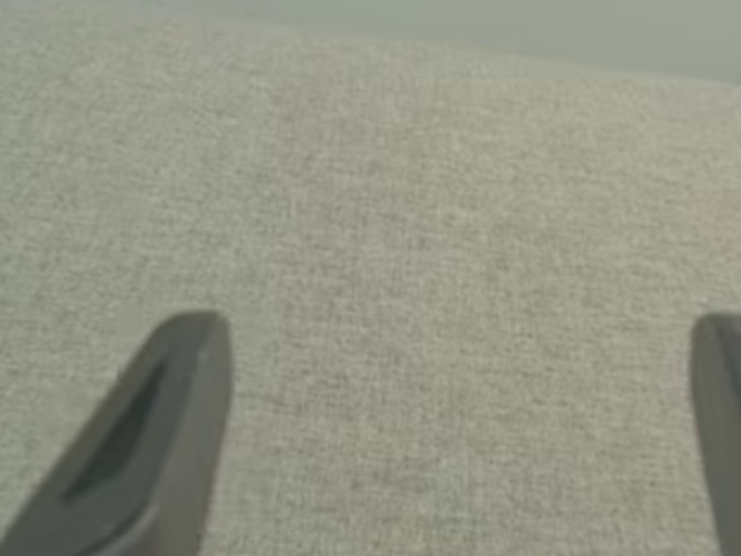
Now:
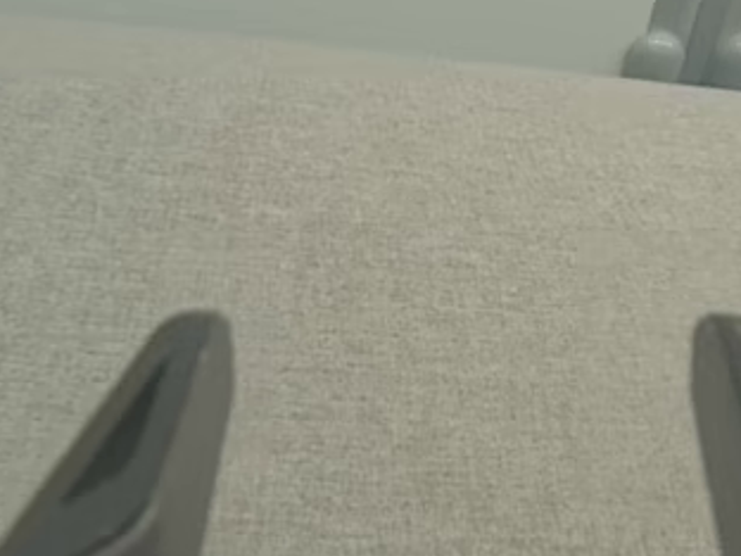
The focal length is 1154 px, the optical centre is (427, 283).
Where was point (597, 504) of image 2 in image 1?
out of view
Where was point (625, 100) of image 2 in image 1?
out of view
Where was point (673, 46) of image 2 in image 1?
out of view
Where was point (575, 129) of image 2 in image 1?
out of view
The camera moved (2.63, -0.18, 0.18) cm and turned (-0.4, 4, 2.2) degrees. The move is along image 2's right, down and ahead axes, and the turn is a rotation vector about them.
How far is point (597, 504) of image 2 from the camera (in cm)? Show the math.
Match in image 1: out of view, so can't triangulate
Depth by eye ≈ 23.0 cm
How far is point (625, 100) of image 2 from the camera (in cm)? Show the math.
Match in image 1: out of view, so can't triangulate
Depth by eye ≈ 39.4 cm
